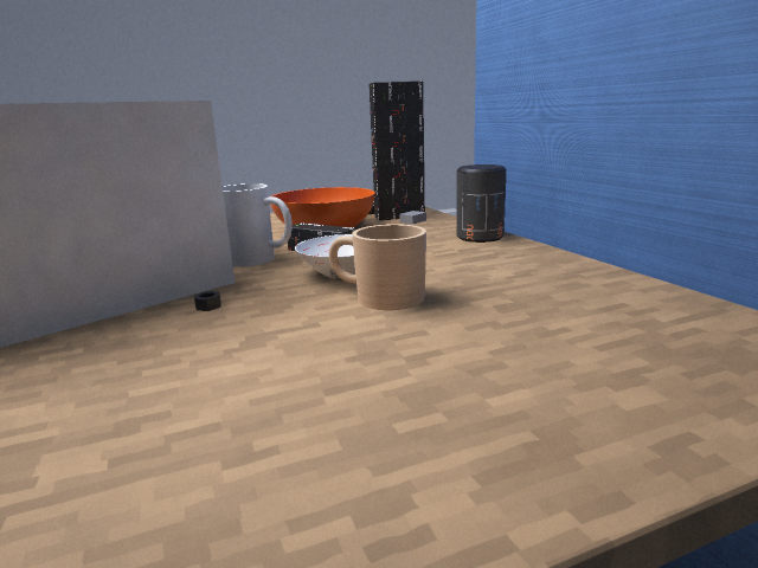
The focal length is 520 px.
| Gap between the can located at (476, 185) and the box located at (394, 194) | 16 cm |
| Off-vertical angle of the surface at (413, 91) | 0° |
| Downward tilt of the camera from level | 18° |
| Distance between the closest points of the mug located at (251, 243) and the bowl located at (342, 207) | 7 cm |
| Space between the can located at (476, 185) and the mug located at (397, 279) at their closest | 23 cm |
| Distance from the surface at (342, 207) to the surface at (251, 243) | 18 cm |
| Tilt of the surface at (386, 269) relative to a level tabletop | 88° |
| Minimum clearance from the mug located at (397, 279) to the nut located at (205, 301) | 13 cm |
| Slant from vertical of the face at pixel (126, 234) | 0° |
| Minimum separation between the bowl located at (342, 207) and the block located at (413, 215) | 6 cm |
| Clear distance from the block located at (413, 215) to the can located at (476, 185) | 12 cm |
